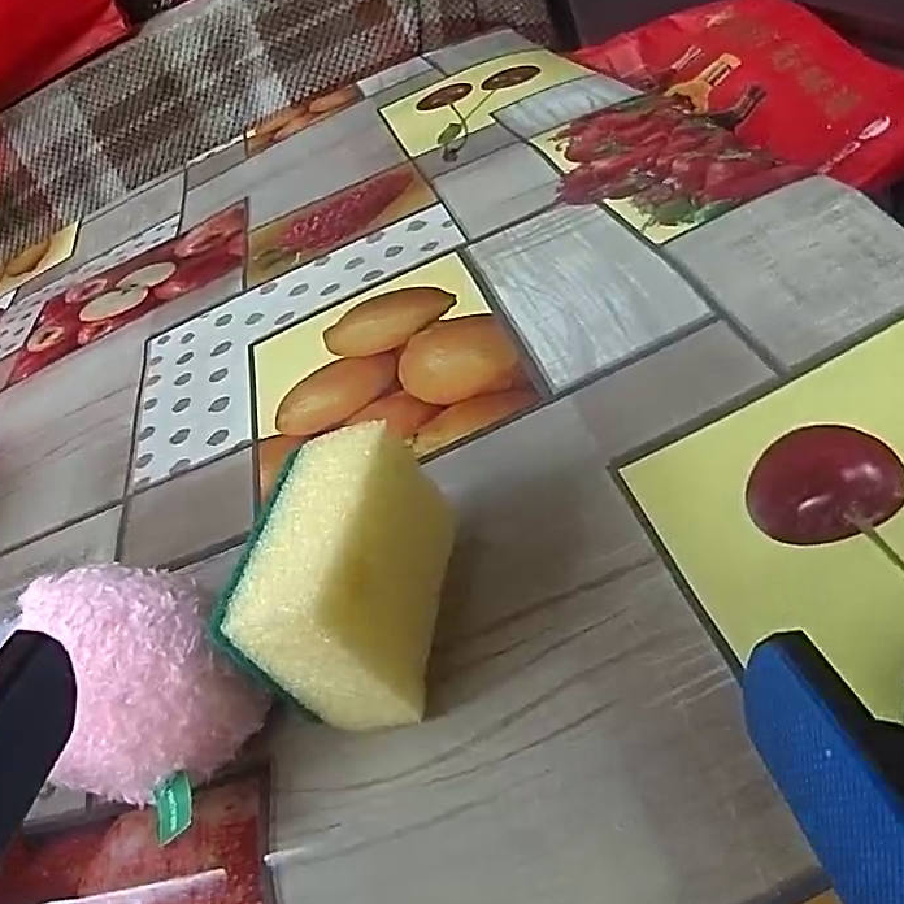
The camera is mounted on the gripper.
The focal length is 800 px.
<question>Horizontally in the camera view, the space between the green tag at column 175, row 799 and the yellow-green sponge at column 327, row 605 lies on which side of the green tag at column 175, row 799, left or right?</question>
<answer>Right</answer>
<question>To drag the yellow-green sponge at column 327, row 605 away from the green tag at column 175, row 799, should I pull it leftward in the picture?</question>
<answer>No</answer>
